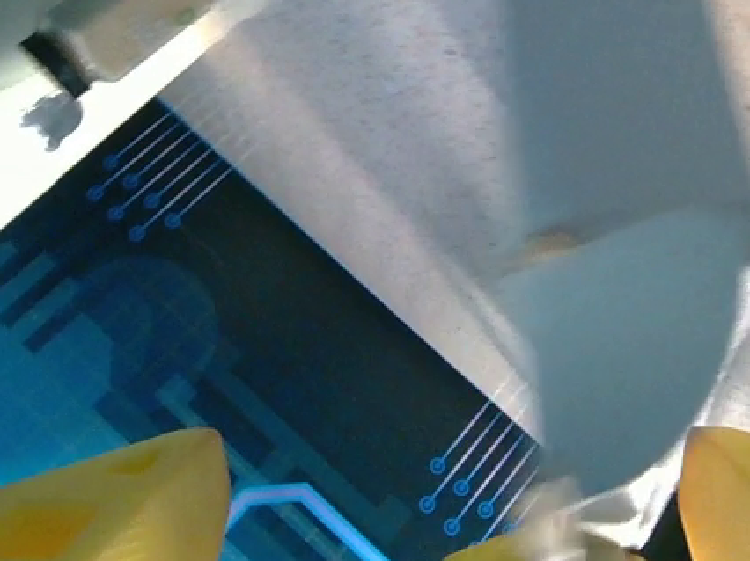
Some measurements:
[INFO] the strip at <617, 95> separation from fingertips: 16.6 cm.
